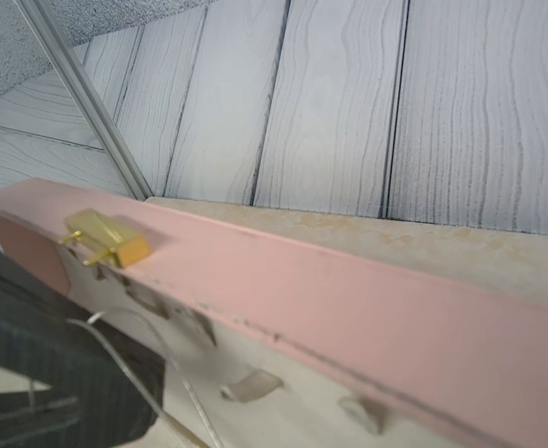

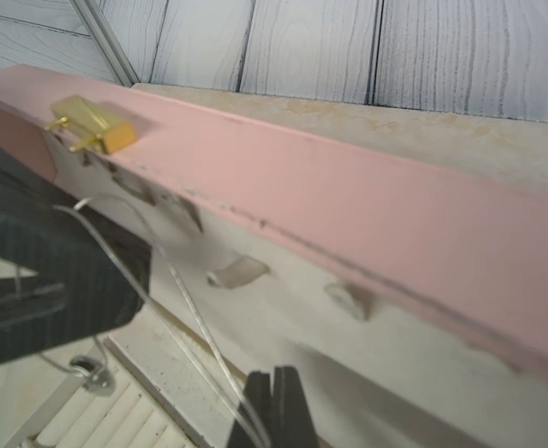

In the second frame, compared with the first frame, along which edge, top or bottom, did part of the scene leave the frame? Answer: top
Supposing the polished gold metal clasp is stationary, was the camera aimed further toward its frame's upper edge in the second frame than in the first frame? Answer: no
